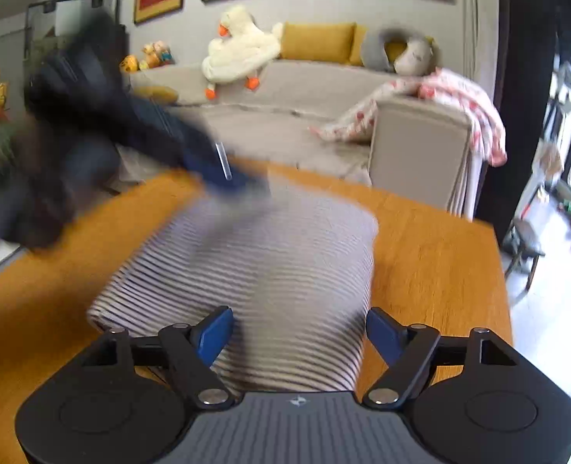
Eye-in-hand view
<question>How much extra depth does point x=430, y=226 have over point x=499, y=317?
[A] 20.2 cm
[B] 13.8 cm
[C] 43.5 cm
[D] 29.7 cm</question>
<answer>B</answer>
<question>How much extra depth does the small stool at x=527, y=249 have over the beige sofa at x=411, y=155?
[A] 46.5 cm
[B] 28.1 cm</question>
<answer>B</answer>
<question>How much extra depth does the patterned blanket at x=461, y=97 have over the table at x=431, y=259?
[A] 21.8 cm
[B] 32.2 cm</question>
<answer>B</answer>
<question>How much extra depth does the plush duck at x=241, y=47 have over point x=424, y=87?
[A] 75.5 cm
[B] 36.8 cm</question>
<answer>A</answer>
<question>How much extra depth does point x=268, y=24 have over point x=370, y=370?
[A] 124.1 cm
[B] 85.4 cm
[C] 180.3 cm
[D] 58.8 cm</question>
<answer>A</answer>
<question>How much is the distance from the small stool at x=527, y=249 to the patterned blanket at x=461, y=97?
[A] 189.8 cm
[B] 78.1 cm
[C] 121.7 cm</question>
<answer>B</answer>
